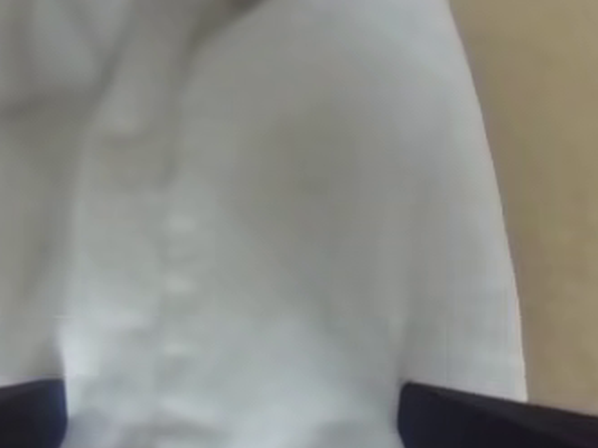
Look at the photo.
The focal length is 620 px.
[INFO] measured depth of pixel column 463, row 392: 96mm
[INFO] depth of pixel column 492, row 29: 168mm
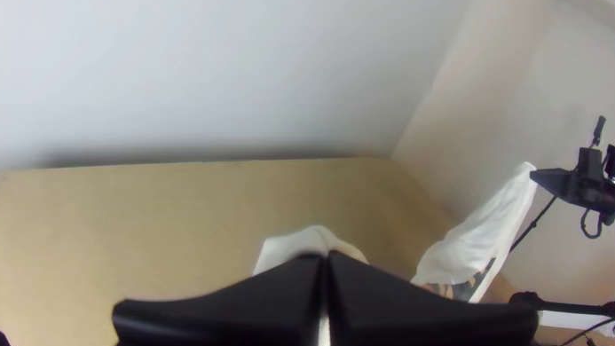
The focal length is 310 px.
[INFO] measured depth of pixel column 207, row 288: 450mm
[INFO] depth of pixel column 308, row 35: 824mm
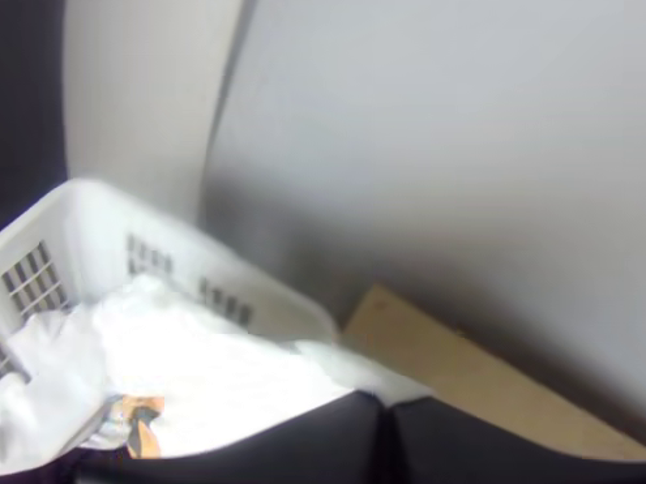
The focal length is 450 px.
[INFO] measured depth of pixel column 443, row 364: 515mm
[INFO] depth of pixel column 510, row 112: 567mm
